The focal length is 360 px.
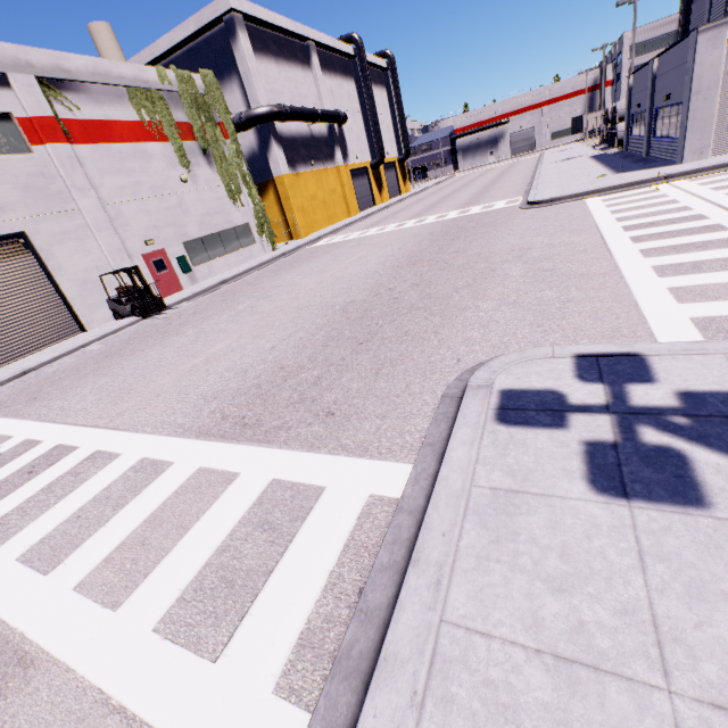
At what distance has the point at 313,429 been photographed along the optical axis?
552cm

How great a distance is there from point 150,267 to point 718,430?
2236 cm

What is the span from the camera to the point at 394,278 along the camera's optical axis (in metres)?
12.4

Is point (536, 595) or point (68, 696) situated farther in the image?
point (68, 696)

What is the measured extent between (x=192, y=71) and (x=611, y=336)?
117 feet

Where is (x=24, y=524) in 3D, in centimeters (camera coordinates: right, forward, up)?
(-485, 520, -230)

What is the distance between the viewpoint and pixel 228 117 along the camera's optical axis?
23.7 metres

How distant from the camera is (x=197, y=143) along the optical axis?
2197cm

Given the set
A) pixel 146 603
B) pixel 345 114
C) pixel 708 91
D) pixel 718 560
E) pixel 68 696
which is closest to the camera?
pixel 718 560

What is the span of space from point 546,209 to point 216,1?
25.9 metres

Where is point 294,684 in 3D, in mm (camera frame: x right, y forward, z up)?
(-510, 2654, -2335)

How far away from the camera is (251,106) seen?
27.1 metres

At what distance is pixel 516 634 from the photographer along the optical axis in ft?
7.75

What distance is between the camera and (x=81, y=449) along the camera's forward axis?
22.4ft

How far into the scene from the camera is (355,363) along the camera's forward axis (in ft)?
23.6

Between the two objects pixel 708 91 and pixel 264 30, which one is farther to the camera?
pixel 264 30

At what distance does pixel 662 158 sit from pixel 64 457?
28.9 m

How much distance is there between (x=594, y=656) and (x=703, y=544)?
1185 millimetres

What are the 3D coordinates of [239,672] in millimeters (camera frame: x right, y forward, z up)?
(-962, 2812, -2386)

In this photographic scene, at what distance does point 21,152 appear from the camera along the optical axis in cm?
1474

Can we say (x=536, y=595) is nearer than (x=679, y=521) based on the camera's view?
Yes

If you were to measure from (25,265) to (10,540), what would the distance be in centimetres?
1495

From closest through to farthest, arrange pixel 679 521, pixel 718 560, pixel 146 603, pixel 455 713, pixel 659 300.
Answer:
1. pixel 455 713
2. pixel 718 560
3. pixel 679 521
4. pixel 146 603
5. pixel 659 300
